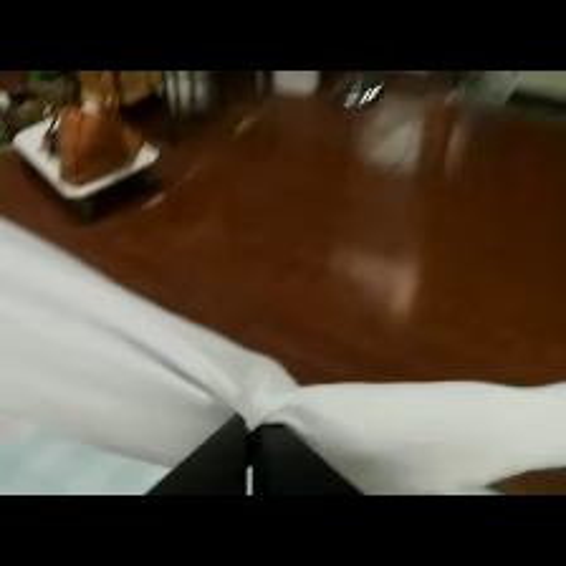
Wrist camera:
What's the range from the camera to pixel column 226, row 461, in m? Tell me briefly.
Looking through the camera, pixel column 226, row 461 is about 0.151 meters away.

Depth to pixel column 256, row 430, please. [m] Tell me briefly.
The depth of pixel column 256, row 430 is 0.177 meters.

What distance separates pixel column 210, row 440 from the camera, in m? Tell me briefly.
Pixel column 210, row 440 lies at roughly 0.165 meters from the camera.

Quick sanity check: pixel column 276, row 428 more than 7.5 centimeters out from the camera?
Yes.

